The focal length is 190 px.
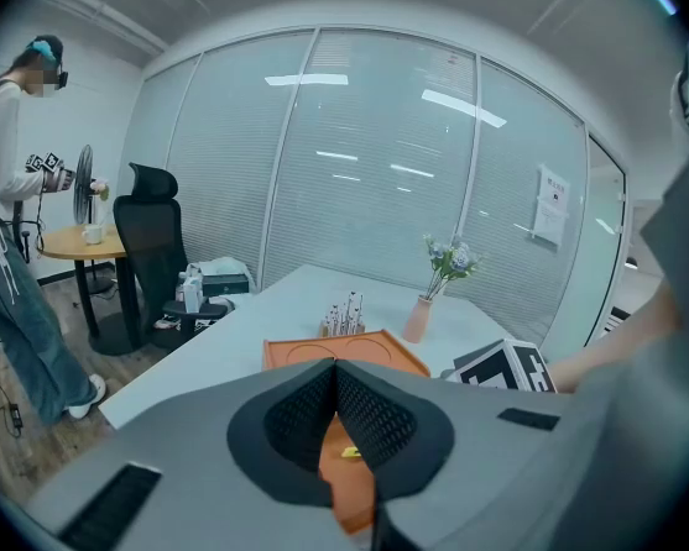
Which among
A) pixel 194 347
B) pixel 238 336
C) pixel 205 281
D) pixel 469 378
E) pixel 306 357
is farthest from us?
pixel 205 281

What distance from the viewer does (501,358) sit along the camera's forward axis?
0.125 m

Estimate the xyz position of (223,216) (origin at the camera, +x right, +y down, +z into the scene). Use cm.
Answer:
(-82.9, -39.5, 109.8)

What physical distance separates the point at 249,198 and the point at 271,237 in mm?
303

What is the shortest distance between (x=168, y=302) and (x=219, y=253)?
710 mm

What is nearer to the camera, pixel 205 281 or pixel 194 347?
pixel 194 347

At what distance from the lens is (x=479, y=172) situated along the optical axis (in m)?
0.853

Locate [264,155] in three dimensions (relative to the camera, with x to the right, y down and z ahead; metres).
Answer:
(-0.497, -0.745, 0.965)

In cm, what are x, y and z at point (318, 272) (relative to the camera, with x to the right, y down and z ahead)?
(-13.5, -1.6, 96.4)

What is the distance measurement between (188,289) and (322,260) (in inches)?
27.54

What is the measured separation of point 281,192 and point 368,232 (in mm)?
568

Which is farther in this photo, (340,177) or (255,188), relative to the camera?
(255,188)

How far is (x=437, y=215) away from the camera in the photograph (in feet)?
3.098

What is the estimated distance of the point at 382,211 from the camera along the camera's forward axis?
0.973 m

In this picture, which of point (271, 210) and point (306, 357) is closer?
point (306, 357)

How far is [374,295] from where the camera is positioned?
2.651 ft

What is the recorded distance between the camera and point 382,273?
1.055 meters

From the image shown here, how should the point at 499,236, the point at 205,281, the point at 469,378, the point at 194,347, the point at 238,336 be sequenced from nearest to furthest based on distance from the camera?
the point at 469,378 → the point at 194,347 → the point at 238,336 → the point at 205,281 → the point at 499,236

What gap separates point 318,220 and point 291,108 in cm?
74.7

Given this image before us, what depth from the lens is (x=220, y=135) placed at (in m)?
0.952

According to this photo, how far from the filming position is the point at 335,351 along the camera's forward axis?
0.308 meters

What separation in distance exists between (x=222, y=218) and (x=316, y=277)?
2.746ft

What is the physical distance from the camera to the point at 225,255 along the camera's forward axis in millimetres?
1166
